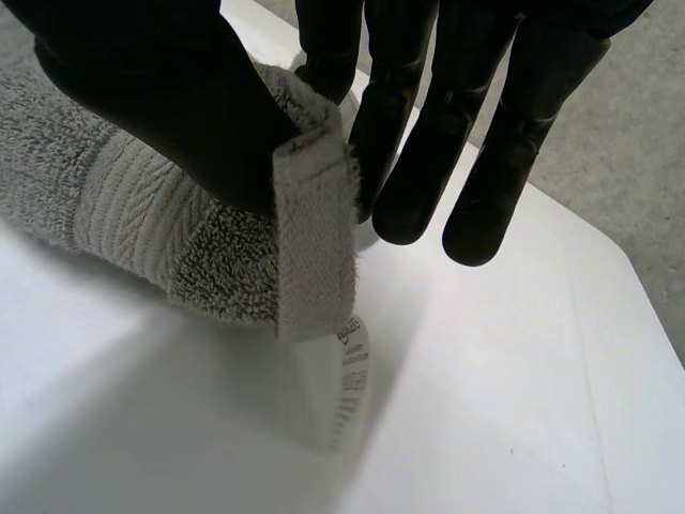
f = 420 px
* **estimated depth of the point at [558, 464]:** 20 cm.
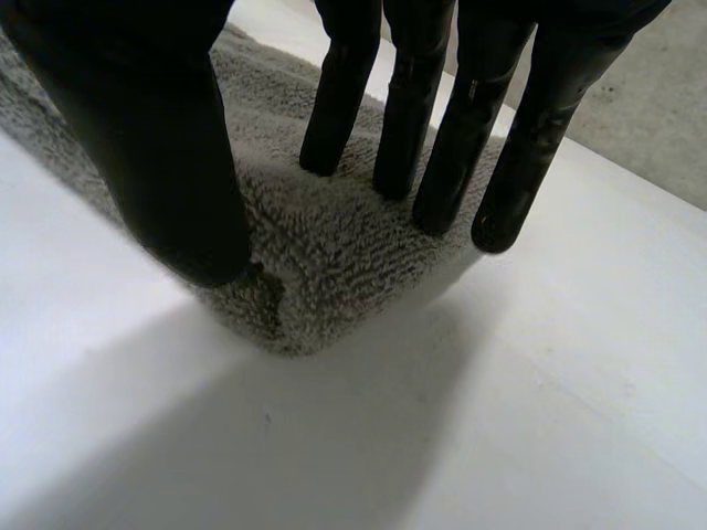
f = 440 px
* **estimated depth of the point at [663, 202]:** 54 cm.
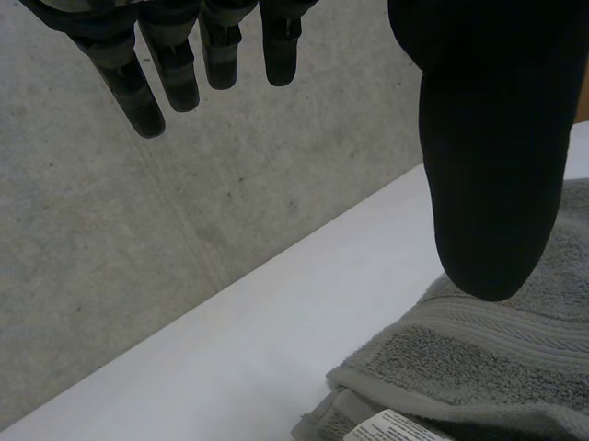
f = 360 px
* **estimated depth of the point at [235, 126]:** 70 cm.
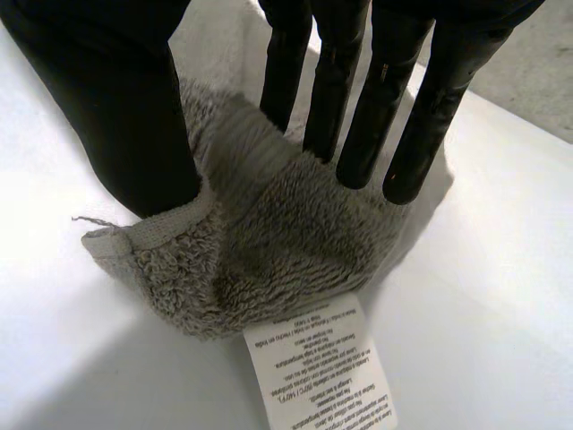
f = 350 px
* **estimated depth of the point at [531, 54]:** 55 cm.
